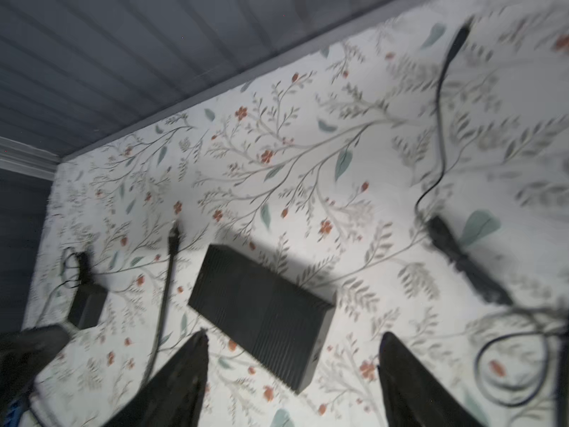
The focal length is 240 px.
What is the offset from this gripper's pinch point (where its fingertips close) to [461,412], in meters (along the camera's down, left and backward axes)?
(-0.003, -0.040, 0.038)

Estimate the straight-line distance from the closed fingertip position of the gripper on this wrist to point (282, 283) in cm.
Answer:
12.0

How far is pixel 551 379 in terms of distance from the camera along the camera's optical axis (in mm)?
143

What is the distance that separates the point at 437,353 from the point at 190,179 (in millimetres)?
319

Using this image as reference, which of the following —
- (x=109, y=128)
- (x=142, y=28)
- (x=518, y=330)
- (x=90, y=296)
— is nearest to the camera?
(x=518, y=330)

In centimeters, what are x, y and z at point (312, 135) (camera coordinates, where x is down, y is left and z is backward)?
(-7.8, -3.0, -25.4)

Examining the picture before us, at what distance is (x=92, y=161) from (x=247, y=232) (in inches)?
15.68

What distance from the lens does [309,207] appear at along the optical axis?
241 millimetres

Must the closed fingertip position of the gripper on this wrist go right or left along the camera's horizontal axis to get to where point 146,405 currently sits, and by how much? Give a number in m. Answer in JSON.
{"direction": "left", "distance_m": 0.038}

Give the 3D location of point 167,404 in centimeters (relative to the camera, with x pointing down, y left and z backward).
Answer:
(4.9, 3.2, -6.8)

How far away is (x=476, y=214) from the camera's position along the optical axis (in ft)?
0.573

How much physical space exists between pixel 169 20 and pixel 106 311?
37.9cm

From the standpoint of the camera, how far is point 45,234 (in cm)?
50.4

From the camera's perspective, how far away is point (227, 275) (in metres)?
0.242

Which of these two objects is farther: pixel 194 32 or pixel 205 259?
pixel 194 32

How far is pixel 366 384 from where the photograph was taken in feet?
0.624

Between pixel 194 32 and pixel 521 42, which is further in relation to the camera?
pixel 194 32

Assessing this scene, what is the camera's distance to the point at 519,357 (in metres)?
0.151

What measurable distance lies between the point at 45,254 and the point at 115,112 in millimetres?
297

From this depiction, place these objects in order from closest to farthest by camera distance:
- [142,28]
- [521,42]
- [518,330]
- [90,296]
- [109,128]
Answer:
[518,330] → [521,42] → [142,28] → [90,296] → [109,128]

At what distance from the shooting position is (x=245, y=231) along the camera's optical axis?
0.897 feet

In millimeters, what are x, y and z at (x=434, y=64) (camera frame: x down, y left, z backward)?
(-126, -135, -207)

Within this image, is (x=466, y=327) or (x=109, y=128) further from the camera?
(x=109, y=128)

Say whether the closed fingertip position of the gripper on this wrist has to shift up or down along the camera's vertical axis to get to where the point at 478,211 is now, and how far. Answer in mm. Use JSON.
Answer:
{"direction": "up", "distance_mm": 50}

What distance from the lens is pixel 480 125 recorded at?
0.182 meters

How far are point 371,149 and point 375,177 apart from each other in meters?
0.025

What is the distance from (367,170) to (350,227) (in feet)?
0.173
